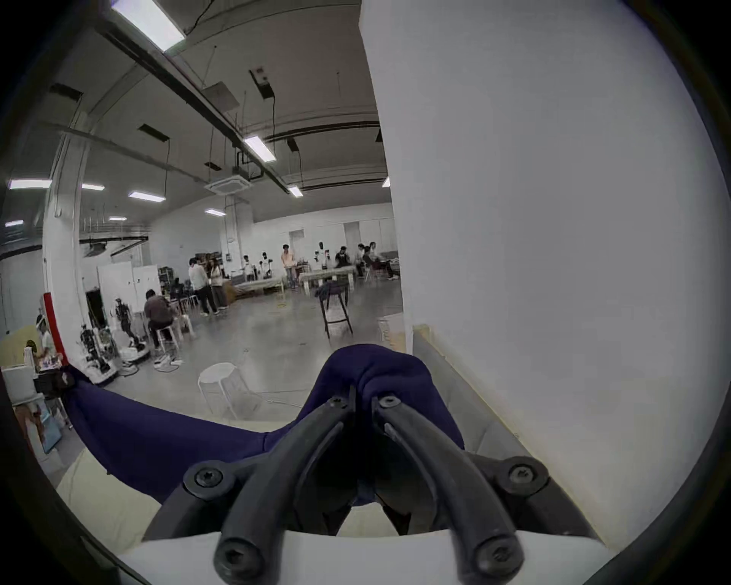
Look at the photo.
From the lens, the point at column 249, row 200 is about 6.56 m away.
The point at column 249, row 200 and the point at column 376, row 207 are 4.55 m apart.
The distance of the point at column 477, row 191 from the point at column 363, row 207 is about 7.05 m.
The point at column 363, row 207 has a depth from the camera of 6.91 m.
